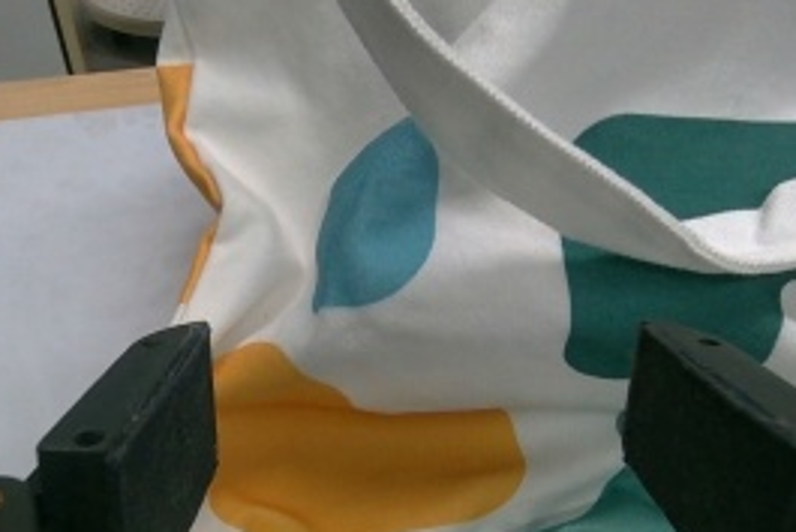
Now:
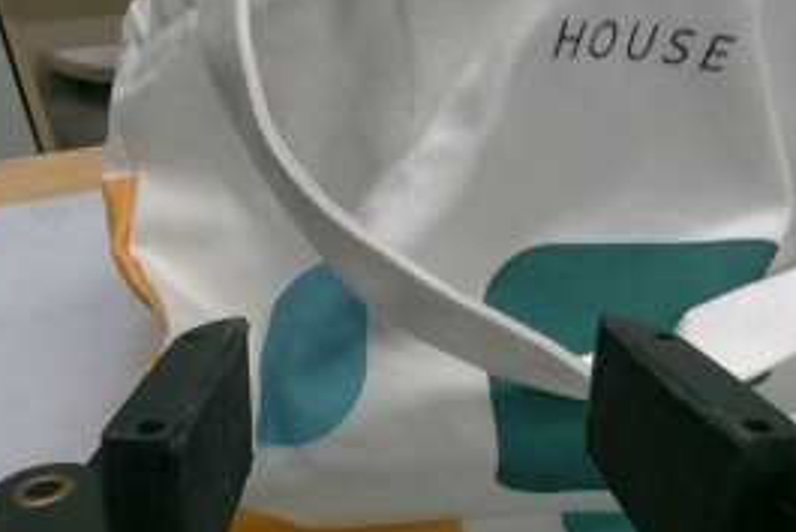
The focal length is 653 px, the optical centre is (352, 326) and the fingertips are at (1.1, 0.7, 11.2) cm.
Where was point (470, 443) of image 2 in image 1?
[541, 308]
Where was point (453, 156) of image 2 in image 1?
[541, 0]
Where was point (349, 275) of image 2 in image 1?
[432, 118]
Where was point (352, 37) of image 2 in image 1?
out of view
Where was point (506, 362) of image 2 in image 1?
[590, 220]
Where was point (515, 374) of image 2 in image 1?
[598, 237]
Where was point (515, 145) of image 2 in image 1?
out of view
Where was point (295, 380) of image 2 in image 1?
[362, 239]
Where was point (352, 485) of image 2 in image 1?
[415, 350]
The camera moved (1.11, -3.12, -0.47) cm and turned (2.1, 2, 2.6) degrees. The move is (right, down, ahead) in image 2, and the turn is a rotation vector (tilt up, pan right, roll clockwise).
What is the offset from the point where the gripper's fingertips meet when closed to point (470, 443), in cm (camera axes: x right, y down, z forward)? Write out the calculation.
In image 1: (541, 308)
Lens distortion: small
Without the rotation = (541, 308) rotated by (-2.1, -2, -2.6) degrees = (516, 324)
Parallax in y = 324 − 443 = -119 px
Pixels from centre = 324 − 326 = -2 px
Depth = (focal length × move down − pixels from centre × move ahead) / parallax = (653 × (-3.12) − (-2) × (-0.47)) / (-119) = (-2037.36 − 0.94) / (-119) = -2038.3 / (-119) = 17.1 cm
Right of the camera = (x − centre x) × depth / focal length = (470 − 352) × 17.1 / 653 = 3.1 cm
Down from the camera = (y − centre y) × depth / focal length = (443 − 326) × 17.1 / 653 = 3.1 cm
From the fingertips = (right, down, depth) − fingertips = (3.1, 3.1, 17.1) − (1.1, 0.7, 11.2) = (2.0, 2.4, 5.9) cm
Would closing now pinch that exact spot? no
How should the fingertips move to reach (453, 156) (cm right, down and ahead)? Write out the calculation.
In image 1: (541, 0)
Lens distortion: small
Without the rotation = (541, 0) rotated by (-2.1, -2, -2.6) degrees = (499, 25)
Parallax in y = 25 − 156 = -131 px
Pixels from centre = 25 − 326 = -301 px
Depth = (focal length × move down − pixels from centre × move ahead) / parallax = (653 × (-3.12) − (-301) × (-0.47)) / (-131) = (-2037.36 − 141.47) / (-131) = -2178.83 / (-131) = 16.6 cm
Right of the camera = (x − centre x) × depth / focal length = (453 − 352) × 16.6 / 653 = 2.6 cm
Down from the camera = (y − centre y) × depth / focal length = (156 − 326) × 16.6 / 653 = -4.3 cm
From the fingertips = (right, down, depth) − fingertips = (2.6, -4.3, 16.6) − (1.1, 0.7, 11.2) = (1.5, -5.0, 5.4) cm
Would closing now pinch that exact spot? no
